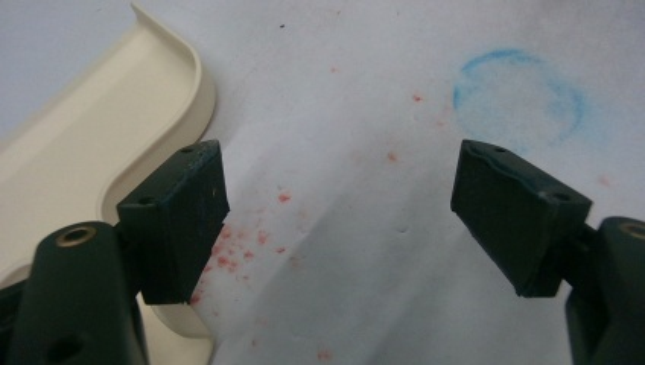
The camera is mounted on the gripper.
Tell me how far into the scene pixel [469, 155] sits, measured from the camera. I need it in centimetres. Format: JSON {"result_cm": 8.9}
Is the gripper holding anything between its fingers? No, there is nothing held between its fingers.
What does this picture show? Two dark gripper fingers are open above a pale surface with scattered reddish specks, a blue ring-shaped mark and part of a cream plastic object on the left.
How far does the camera sit from the cream dustpan at [84, 152] (centimetres)? Format: JSON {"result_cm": 16.4}
How far off is pixel [88, 29] from whoever took this picture (centimetres)? Format: JSON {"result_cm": 21.0}
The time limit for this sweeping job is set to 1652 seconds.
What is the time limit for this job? 1652 seconds
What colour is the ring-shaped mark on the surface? Light blue
How far does the camera sit from pixel [362, 219] (centimetres)? Format: JSON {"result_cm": 12.1}
